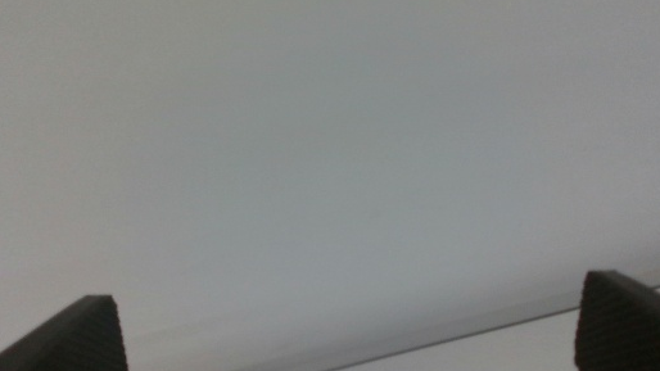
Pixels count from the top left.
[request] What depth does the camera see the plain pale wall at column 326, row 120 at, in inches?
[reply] That's 23.5 inches.
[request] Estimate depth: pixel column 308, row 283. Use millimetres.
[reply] I'd estimate 693 millimetres.
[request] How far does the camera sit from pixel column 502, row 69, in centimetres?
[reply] About 61.5 centimetres.
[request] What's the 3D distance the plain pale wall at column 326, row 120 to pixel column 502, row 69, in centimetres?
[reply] 19.4 centimetres
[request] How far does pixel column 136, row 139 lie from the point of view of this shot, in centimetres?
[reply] 56.3 centimetres or so.
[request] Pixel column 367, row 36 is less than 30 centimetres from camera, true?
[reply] no
